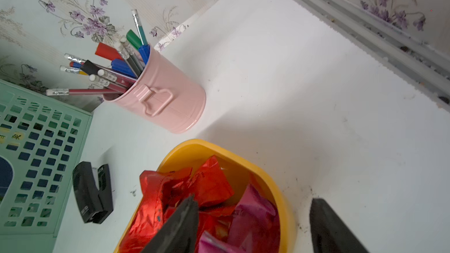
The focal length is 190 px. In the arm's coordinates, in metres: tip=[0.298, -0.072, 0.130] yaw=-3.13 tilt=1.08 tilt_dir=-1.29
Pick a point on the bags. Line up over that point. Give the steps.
Bags: at (202, 185)
Spot straight below the gripper: (287, 215)
Error right in the picture ~ -0.098 m
Error up in the picture ~ 0.027 m
Picture right, in the arm's axes = (cos(yaw), sin(yaw)) = (cos(-3.13), sin(-3.13)) = (-1.000, -0.012)
Picture up, in the arm's axes = (-sin(yaw), cos(yaw)) = (0.012, -1.000)
Move = error right * picture right + error up * picture up = -0.098 * (-1.000, -0.012) + 0.027 * (0.012, -1.000) = (0.098, -0.026) m
New position = tip + move = (0.298, -0.072) + (0.098, -0.026) = (0.396, -0.098) m
Length of the move = sqrt(0.098**2 + (-0.026)**2) = 0.101 m
Lined up before the move (within 0.02 m)? 0.101 >= 0.02, so no
